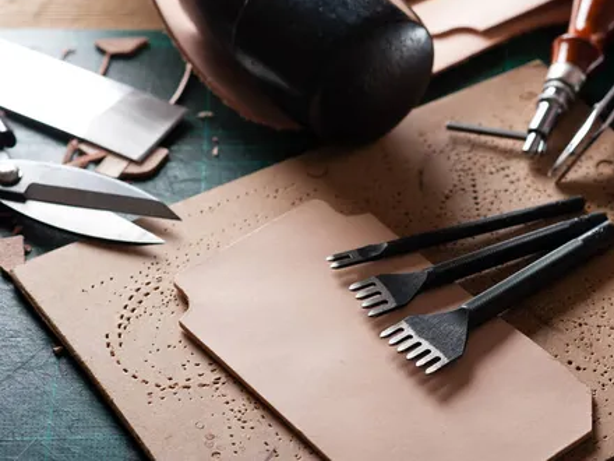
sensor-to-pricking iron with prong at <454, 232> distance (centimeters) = 58
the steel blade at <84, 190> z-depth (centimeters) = 57
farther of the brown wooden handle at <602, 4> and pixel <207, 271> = brown wooden handle at <602, 4>
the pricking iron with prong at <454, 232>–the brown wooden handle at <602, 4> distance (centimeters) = 13
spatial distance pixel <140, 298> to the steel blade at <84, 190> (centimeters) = 5
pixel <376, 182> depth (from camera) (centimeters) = 61
